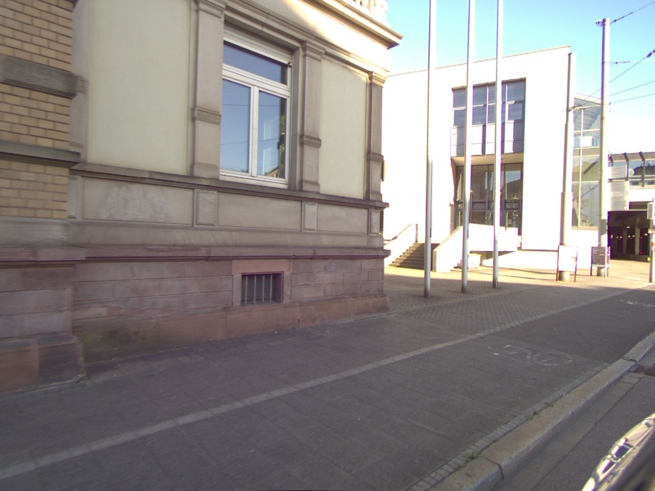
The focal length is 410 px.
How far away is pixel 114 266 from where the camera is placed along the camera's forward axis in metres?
4.37

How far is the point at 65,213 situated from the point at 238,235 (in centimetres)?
210

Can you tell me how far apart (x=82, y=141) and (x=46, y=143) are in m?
0.67

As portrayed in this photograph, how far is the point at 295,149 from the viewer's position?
21.1ft

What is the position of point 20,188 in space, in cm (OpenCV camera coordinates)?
(-269, -48, 338)

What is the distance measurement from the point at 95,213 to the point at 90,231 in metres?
0.21

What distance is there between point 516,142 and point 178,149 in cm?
2245

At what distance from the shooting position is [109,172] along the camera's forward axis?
432 centimetres

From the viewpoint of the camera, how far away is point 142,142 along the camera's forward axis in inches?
185

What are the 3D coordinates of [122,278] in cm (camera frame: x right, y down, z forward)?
(-232, 36, 445)

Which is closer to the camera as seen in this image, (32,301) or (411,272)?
(32,301)

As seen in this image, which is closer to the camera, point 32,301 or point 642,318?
point 32,301

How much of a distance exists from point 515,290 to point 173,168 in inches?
389

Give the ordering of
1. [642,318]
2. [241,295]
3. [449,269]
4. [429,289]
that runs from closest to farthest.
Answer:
[241,295], [642,318], [429,289], [449,269]

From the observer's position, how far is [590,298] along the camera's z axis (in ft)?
34.9

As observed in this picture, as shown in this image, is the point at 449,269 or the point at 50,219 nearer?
the point at 50,219

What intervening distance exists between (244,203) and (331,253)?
1.75 meters

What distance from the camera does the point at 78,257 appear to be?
3.62 metres

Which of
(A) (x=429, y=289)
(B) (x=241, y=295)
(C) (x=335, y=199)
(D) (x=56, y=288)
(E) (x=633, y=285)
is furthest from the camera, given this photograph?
(E) (x=633, y=285)

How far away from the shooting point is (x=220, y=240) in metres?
5.32

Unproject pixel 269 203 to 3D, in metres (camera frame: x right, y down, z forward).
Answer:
(-0.86, -0.59, 5.93)

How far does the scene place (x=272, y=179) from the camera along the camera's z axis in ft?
20.7

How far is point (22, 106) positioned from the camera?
11.0ft
